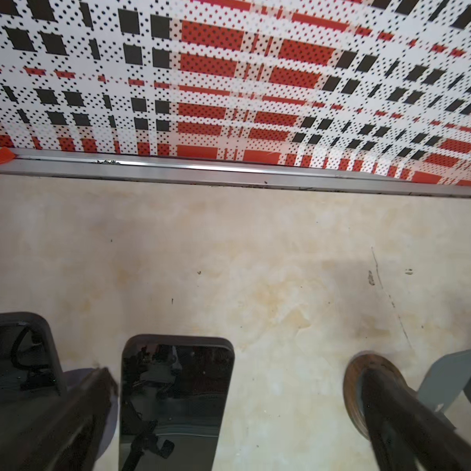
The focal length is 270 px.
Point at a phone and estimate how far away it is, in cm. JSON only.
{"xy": [176, 399], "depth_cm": 17.9}
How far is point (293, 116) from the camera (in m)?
0.412
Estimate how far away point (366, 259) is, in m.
0.421
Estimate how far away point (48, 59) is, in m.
0.295
